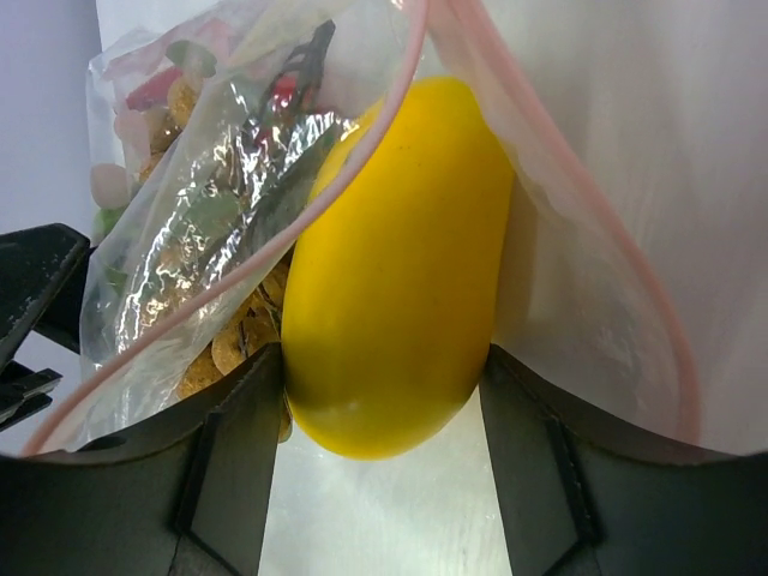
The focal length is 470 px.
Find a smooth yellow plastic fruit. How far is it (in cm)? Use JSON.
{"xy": [390, 291], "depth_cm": 12.0}
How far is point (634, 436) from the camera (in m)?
0.076
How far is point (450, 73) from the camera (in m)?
0.147
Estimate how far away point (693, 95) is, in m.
0.101
